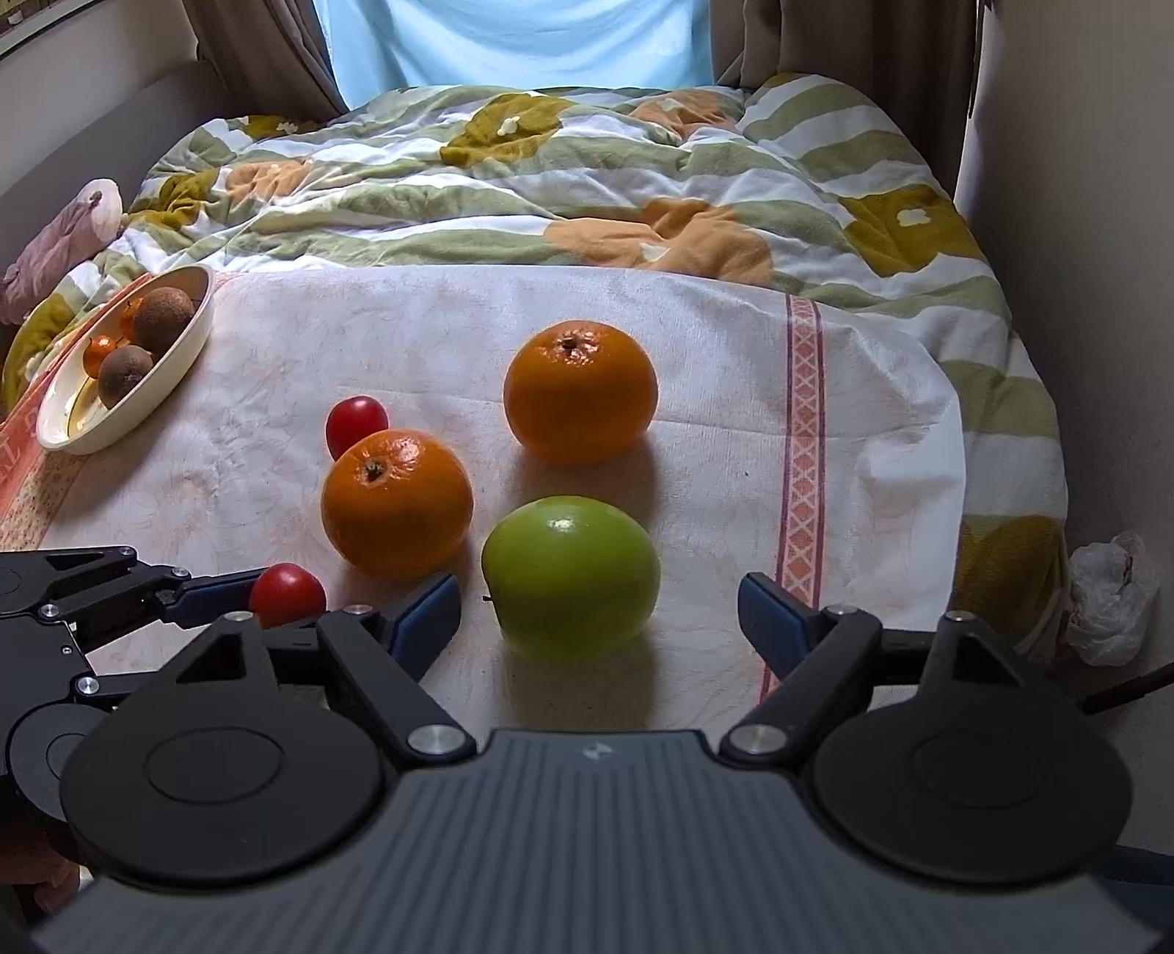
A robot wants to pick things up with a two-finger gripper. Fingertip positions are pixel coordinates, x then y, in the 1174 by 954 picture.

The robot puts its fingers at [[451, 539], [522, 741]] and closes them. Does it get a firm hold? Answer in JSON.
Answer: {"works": false, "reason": "slips"}

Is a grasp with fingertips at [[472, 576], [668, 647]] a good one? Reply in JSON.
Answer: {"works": true}

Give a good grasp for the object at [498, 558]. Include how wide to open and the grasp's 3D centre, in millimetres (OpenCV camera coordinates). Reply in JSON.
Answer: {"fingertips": [[470, 625], [686, 561]], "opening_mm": 76, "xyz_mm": [-5, 47, 177]}

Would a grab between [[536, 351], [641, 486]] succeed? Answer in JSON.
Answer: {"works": true}

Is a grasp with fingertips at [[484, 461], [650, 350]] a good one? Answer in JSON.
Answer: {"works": true}

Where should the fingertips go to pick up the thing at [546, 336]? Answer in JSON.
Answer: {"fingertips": [[484, 427], [681, 395]]}

